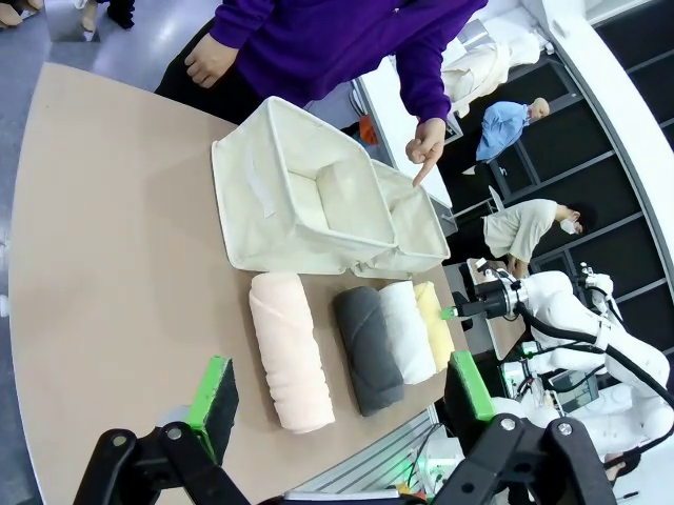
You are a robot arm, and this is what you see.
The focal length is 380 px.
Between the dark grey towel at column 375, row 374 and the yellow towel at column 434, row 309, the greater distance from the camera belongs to the yellow towel.
